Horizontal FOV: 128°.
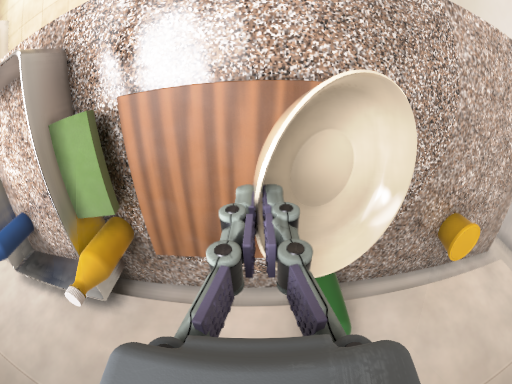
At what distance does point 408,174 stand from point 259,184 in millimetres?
173

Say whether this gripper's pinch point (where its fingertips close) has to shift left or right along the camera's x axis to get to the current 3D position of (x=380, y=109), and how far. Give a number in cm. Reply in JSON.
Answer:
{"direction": "right", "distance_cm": 11.0}

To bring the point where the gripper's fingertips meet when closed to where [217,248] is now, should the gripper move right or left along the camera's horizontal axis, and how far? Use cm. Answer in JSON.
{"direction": "left", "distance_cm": 1.8}

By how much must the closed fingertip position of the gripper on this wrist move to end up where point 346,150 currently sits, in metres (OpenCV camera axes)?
(0.084, -0.052, 0.065)

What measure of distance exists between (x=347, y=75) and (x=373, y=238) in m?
0.171

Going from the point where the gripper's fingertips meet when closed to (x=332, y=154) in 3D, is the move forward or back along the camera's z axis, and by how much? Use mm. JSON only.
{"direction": "forward", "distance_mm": 60}

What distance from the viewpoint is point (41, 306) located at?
0.357m

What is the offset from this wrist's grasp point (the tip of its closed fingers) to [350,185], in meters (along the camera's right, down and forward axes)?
(0.096, -0.020, 0.085)

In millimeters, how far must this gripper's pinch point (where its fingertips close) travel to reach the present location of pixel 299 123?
74

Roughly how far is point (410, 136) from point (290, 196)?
132 millimetres

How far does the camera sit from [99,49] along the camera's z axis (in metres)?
0.265

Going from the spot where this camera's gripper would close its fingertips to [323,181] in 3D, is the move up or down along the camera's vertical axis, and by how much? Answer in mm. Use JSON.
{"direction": "up", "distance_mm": 23}

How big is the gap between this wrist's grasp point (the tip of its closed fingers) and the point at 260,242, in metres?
0.021

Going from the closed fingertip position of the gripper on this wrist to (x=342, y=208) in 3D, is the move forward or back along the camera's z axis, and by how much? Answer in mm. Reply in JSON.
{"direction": "forward", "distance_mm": 90}

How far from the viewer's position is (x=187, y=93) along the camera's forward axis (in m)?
0.297

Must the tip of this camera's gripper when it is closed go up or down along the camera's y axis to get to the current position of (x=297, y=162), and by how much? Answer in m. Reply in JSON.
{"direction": "up", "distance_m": 0.037}

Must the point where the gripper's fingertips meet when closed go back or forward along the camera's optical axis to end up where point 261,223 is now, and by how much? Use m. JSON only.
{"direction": "forward", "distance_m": 0.023}

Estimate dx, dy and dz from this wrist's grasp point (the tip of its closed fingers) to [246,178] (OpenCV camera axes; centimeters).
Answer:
(-1.7, -3.4, 21.9)

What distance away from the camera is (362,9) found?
0.784 feet

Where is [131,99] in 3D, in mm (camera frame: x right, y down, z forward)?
(-191, -142, 297)
